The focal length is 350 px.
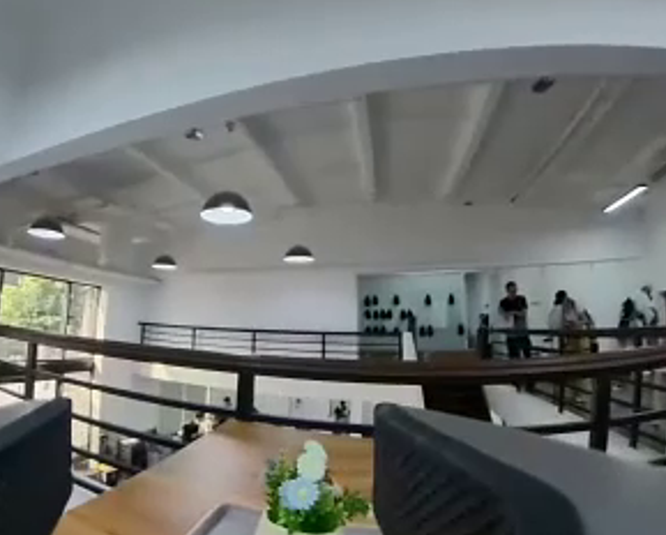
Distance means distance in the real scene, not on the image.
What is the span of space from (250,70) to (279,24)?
0.980ft

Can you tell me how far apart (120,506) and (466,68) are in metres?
1.785

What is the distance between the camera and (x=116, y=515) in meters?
0.450

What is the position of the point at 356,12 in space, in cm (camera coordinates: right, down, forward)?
(16.7, -111.7, 138.3)

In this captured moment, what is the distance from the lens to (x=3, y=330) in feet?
4.881

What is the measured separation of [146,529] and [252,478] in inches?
11.62

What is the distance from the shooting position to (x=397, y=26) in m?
1.334

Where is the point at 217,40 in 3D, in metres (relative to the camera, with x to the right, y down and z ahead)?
(-0.514, -1.148, 1.485)

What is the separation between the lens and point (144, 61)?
5.105 feet

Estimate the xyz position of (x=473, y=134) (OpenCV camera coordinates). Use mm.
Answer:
(1861, -1641, 4430)

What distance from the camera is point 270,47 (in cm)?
141.4

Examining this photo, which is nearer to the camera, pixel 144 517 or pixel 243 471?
pixel 144 517

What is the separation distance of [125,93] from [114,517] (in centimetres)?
192.8

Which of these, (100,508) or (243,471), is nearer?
(100,508)

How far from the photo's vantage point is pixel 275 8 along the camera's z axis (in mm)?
1466

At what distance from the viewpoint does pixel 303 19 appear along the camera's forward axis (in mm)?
1421

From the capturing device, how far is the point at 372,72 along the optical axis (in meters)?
1.363

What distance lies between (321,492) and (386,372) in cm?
80.3

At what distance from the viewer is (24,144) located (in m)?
1.623

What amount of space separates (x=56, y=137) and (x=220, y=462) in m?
2.039
